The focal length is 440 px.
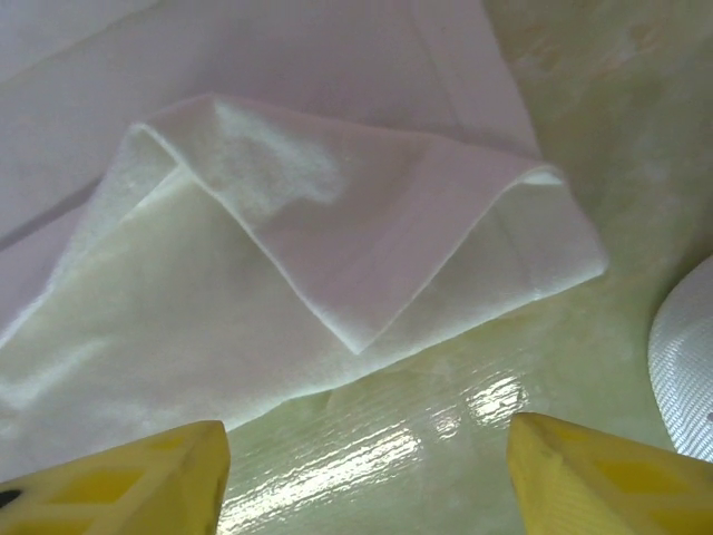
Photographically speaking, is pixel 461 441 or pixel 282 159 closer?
pixel 282 159

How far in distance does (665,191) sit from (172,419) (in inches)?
7.07

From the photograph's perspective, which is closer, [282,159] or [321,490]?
[282,159]

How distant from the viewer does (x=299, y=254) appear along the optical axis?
13.5 centimetres

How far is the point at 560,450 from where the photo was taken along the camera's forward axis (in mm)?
73

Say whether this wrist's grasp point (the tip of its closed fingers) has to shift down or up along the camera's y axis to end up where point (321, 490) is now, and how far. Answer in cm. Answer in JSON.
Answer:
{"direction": "down", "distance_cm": 4.2}

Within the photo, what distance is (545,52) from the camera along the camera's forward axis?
132 mm

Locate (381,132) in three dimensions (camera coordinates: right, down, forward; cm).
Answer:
(0.7, -4.1, 13.1)

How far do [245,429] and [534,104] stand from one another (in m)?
0.142

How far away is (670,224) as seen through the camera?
140 mm

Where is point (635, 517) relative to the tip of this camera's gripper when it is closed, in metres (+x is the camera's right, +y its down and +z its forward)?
(0.034, -0.004, -0.038)

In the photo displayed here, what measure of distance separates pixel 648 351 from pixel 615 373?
13 millimetres

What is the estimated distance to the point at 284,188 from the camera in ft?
0.429

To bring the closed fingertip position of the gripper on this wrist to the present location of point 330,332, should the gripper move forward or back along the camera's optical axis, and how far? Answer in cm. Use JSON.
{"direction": "forward", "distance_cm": 5.0}

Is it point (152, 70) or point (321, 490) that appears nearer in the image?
point (152, 70)

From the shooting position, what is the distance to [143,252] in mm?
138

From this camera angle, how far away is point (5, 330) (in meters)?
0.138

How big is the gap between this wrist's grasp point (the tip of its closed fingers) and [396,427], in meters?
0.059

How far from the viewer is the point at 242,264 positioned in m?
0.140

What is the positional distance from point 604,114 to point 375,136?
0.237 ft

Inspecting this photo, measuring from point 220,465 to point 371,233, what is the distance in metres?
0.076

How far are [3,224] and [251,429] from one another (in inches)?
4.07

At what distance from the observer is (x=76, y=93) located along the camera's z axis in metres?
0.131

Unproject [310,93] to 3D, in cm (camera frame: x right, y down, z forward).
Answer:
(-1.5, -5.4, 13.3)

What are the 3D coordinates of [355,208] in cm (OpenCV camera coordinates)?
(-0.1, -1.8, 13.5)
